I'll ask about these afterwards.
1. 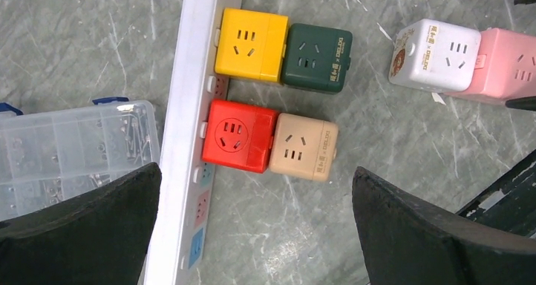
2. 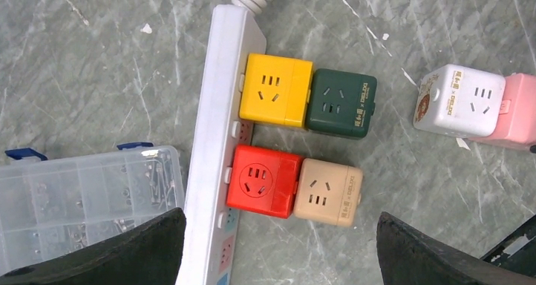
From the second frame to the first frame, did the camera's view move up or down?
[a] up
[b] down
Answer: b
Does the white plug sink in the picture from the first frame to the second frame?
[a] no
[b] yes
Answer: b
